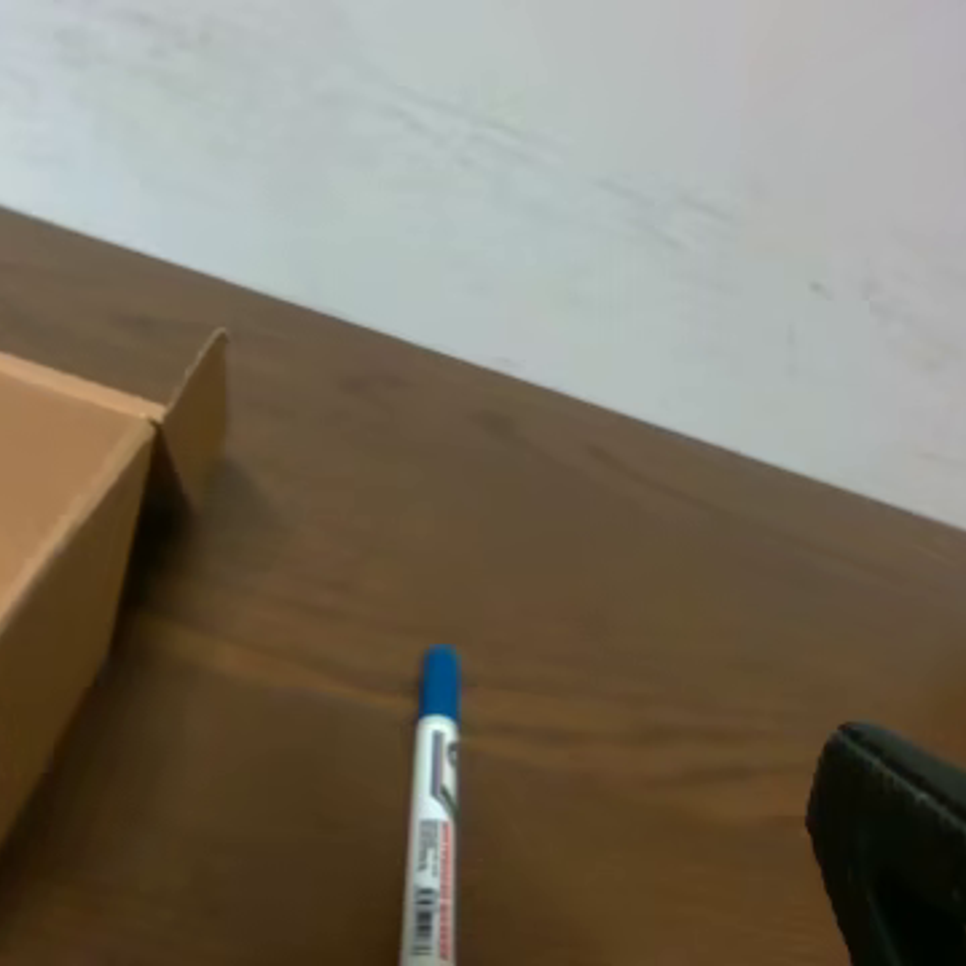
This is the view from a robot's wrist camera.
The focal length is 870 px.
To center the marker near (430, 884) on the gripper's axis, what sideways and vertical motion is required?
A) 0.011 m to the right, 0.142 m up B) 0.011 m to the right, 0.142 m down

B

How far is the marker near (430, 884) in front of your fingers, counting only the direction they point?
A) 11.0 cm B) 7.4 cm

A

